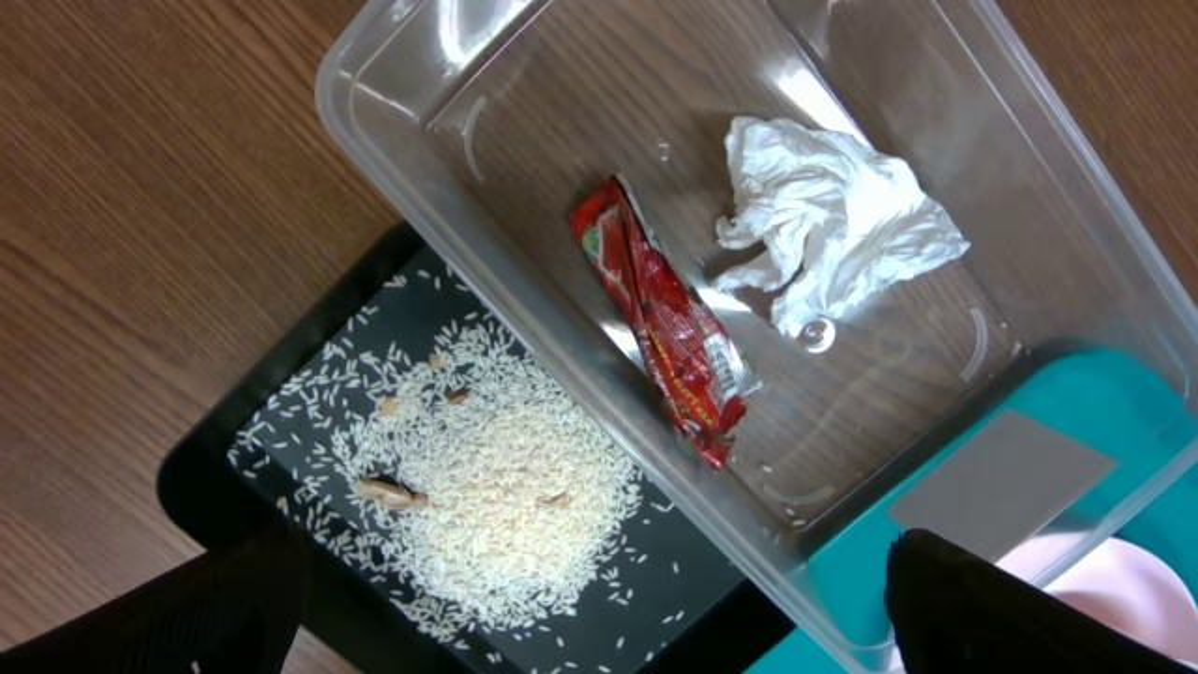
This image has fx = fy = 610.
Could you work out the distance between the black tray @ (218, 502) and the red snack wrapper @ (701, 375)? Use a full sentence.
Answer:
The black tray @ (218, 502) and the red snack wrapper @ (701, 375) are 24.3 cm apart.
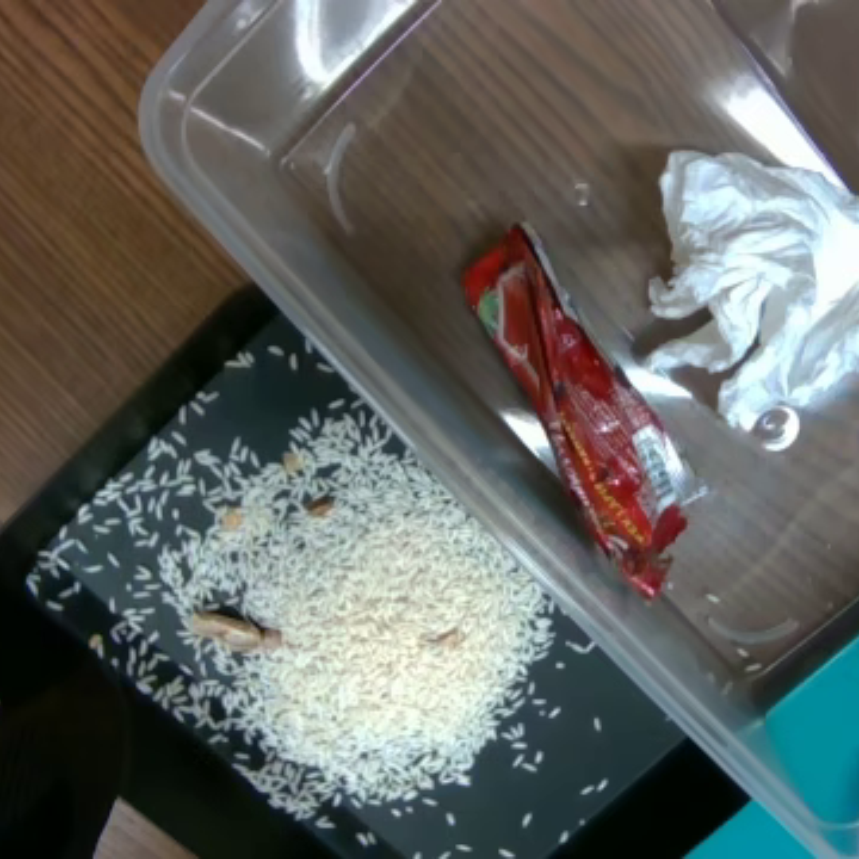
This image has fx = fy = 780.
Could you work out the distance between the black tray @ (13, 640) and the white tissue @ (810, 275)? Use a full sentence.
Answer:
The black tray @ (13, 640) and the white tissue @ (810, 275) are 31.8 cm apart.
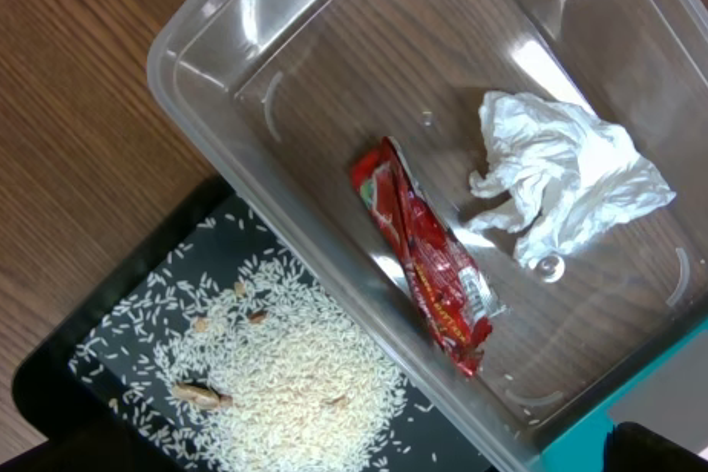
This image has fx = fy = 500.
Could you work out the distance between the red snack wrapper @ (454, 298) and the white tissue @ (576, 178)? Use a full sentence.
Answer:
The red snack wrapper @ (454, 298) and the white tissue @ (576, 178) are 9.0 cm apart.
